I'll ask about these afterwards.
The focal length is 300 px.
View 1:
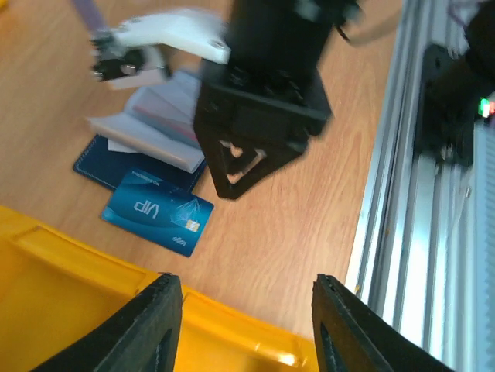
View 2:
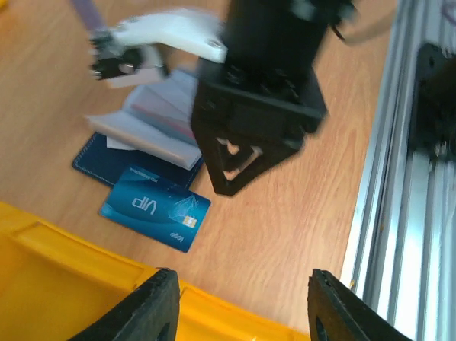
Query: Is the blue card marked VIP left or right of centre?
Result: Left
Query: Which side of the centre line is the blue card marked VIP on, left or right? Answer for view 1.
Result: Left
